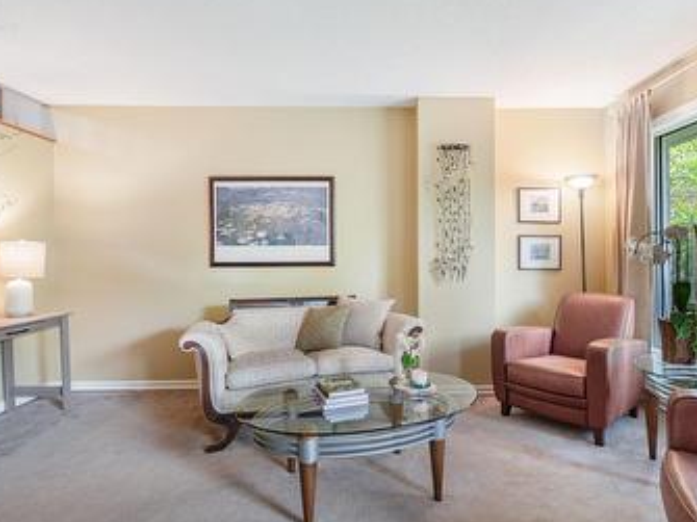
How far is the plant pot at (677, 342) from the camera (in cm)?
240.2
